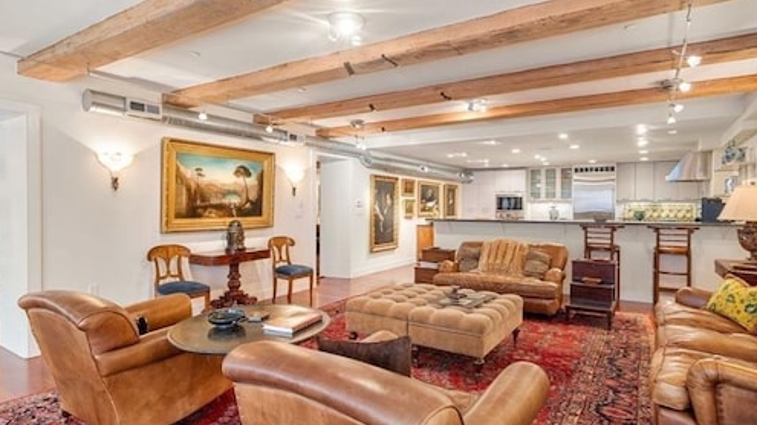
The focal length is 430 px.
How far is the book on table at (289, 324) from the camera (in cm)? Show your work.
Edges: (263, 330), (322, 320)
Real size ≈ 34.6 cm
Size in pixels = √((322 - 263)² + (330 - 320)²) = 60 px
Depth = focal length × real size / size in pixels = 430 × 34.6 / 60 = 248.0 cm
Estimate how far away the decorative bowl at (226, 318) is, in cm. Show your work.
Edges: (207, 319), (245, 316)
Real size ≈ 22.4 cm
Size in pixels = √((245 - 207)² + (319 - 316)²) = 38 px
Depth = focal length × real size / size in pixels = 430 × 22.4 / 38 = 253.5 cm
